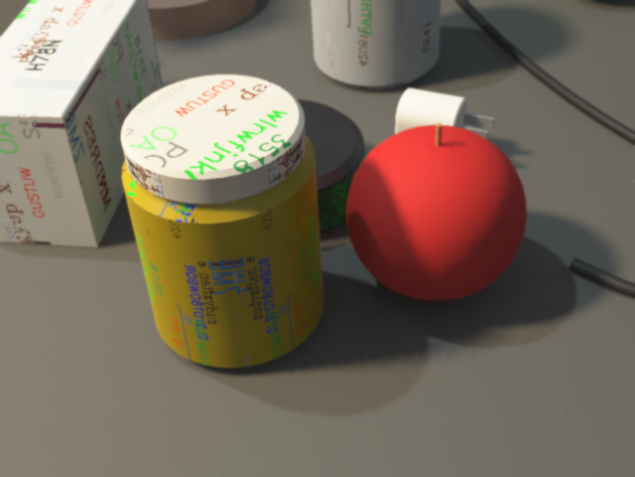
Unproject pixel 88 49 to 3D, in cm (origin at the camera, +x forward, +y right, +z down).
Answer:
(45.5, -11.4, -9.4)

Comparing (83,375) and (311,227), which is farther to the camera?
(83,375)

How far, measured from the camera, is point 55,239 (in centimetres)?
46.1

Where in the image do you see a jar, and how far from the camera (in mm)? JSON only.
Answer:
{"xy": [225, 218], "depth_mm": 336}

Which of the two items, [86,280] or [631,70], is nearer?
[86,280]

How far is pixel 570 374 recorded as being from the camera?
1.258 ft

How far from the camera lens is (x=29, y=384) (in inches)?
15.52

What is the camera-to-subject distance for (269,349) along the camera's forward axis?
1.263 feet

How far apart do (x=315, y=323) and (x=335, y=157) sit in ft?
0.30

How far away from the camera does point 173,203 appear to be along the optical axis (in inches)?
13.35

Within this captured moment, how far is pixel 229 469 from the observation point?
35.6 cm

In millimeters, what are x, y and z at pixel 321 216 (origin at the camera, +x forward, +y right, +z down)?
(448, 2, -11)

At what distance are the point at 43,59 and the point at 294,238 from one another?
179 mm

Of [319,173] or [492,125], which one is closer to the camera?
[319,173]

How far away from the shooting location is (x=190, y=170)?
32.8cm

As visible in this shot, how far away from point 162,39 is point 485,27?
8.55 inches

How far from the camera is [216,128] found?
1.139 ft

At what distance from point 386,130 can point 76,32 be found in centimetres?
17.8
